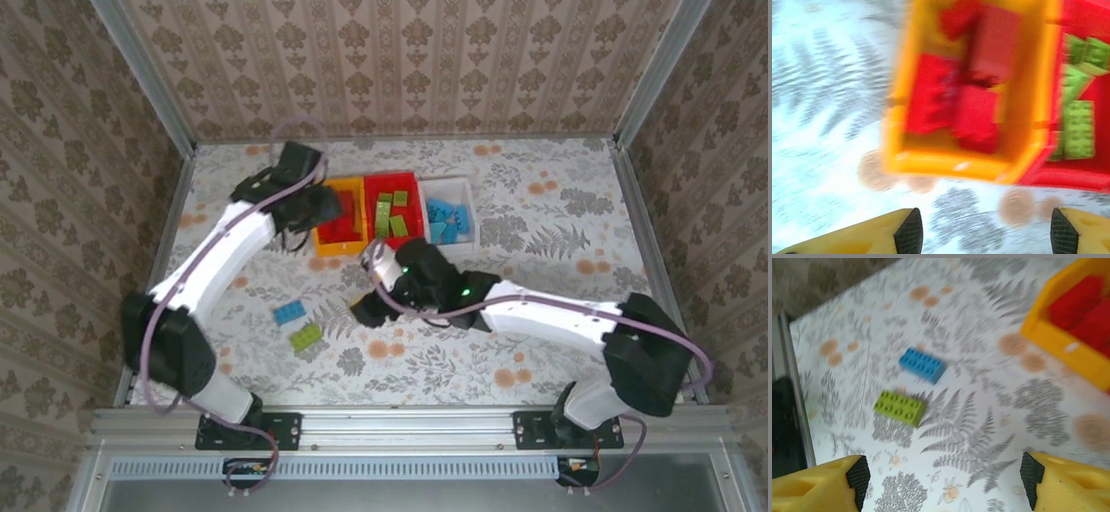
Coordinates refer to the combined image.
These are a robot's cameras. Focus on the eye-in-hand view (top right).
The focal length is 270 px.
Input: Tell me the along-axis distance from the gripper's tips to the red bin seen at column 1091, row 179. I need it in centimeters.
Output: Estimated 15.1 cm.
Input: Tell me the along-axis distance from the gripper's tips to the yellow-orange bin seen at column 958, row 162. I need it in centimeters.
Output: Estimated 12.7 cm.
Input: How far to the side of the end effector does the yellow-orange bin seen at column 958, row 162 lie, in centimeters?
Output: 2.2 cm left, approximately.
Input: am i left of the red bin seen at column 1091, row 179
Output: Yes.
